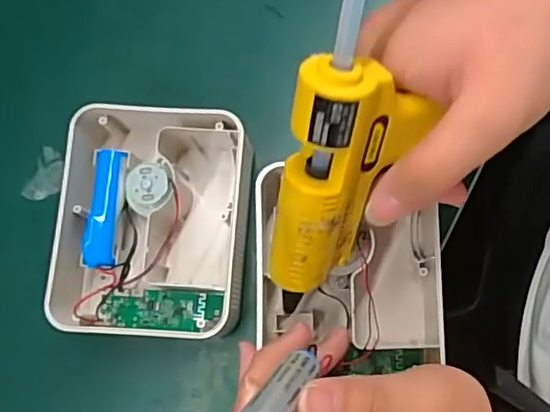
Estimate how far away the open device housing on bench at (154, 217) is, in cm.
34.3
